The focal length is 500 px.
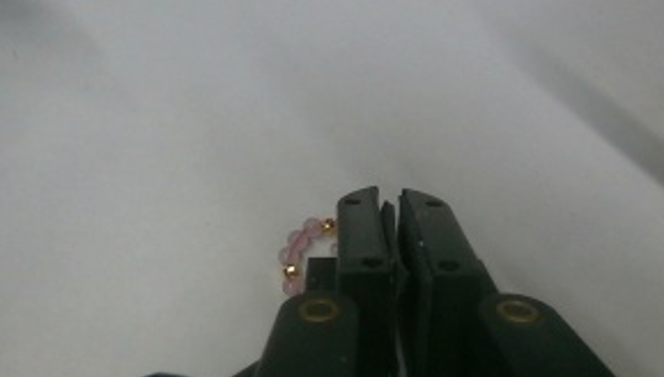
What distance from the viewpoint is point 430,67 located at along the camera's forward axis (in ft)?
0.464

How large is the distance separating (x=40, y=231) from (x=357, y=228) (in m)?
0.081

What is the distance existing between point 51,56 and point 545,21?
145 mm

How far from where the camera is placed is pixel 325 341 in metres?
0.062

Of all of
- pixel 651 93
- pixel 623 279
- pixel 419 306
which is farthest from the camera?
pixel 651 93

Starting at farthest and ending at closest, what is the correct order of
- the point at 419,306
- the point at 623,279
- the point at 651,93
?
1. the point at 651,93
2. the point at 623,279
3. the point at 419,306

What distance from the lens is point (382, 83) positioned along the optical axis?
0.139 m

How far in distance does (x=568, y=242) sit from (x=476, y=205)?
0.022 meters

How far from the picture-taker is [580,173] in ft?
0.405

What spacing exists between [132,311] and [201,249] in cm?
2.0

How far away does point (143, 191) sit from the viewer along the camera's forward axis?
0.124m

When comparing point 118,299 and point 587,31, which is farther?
point 587,31

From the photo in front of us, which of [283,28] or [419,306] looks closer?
[419,306]

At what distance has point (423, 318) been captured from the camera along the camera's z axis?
0.242 ft

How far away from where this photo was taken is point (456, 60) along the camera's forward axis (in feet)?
0.468

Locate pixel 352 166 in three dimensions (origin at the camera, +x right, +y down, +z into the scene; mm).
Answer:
(5, -5, 126)

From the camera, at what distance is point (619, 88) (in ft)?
0.447

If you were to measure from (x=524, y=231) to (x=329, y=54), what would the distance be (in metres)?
0.073

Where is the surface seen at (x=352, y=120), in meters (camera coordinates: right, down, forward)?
(0.006, -0.018, 0.133)

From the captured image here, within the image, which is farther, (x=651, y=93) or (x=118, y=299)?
(x=651, y=93)

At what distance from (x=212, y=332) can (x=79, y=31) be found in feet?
0.336

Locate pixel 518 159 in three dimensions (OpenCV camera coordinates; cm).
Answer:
(4.7, -0.7, 12.6)

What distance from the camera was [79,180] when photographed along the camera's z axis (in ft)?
0.413
